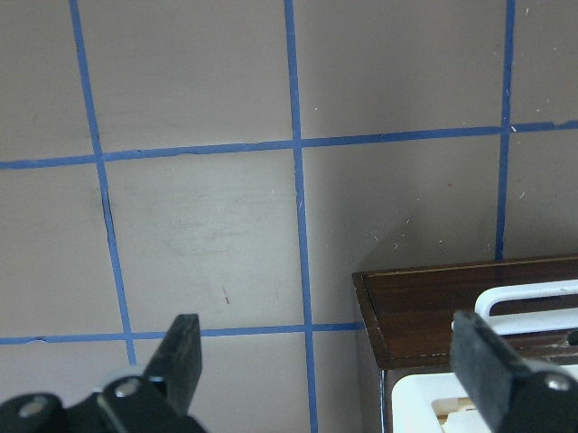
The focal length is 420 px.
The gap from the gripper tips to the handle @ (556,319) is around 30.8 cm.
